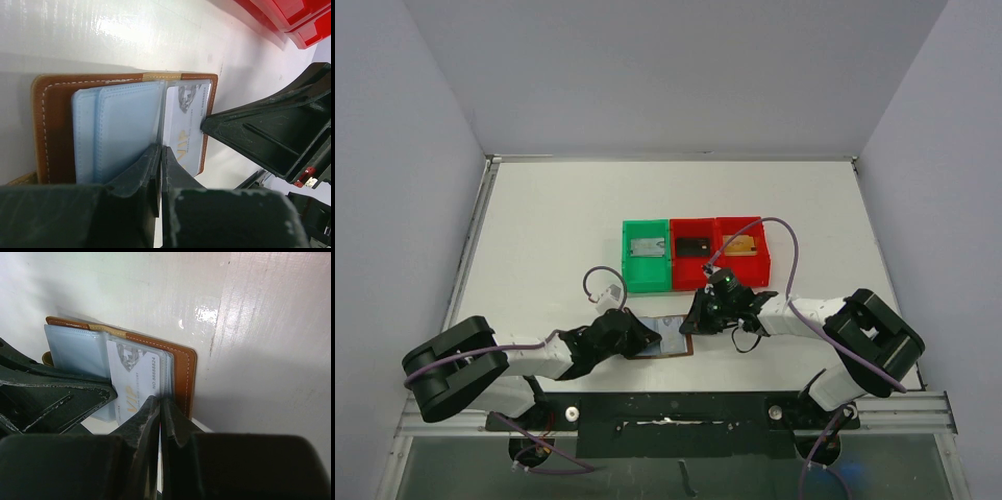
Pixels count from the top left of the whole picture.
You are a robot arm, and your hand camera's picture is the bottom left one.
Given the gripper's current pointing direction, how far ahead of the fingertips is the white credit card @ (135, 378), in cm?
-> 1.7 cm
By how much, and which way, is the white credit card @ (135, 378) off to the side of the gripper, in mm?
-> 20 mm left
